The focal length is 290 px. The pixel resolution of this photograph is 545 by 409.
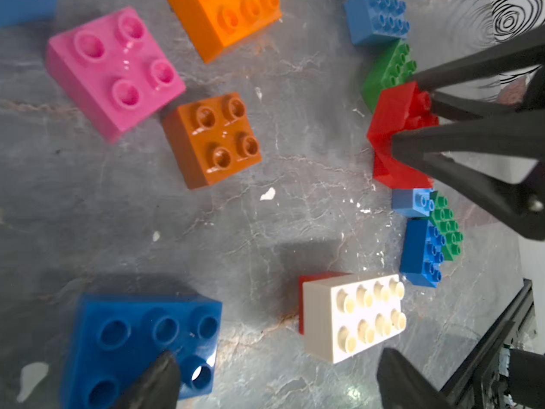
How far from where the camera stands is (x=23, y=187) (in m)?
0.10

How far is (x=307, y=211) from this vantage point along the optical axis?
0.599 ft

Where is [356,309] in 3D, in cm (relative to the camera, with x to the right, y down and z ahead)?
(4.2, 4.8, 14.4)

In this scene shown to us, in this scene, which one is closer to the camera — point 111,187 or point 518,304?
point 111,187

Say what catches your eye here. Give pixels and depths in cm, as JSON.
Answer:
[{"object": "dark blue brick", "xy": [135, 336], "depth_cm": 9.6}, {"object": "white brick", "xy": [354, 319], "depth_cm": 14.3}]

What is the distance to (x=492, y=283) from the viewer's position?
43.1 cm

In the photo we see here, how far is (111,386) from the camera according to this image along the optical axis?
3.55 inches

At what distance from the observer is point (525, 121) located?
0.11 metres

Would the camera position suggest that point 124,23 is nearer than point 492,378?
Yes

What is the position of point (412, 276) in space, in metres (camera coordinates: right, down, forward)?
(0.121, 0.057, 0.248)

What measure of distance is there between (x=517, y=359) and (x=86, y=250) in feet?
1.65

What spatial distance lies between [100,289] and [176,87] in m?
0.08

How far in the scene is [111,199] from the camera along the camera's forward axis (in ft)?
0.37

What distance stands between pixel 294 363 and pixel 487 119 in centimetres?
14.8

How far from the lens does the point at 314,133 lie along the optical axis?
7.55 inches

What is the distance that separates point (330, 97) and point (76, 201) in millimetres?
168

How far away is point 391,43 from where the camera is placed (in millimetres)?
250

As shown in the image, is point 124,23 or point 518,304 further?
point 518,304
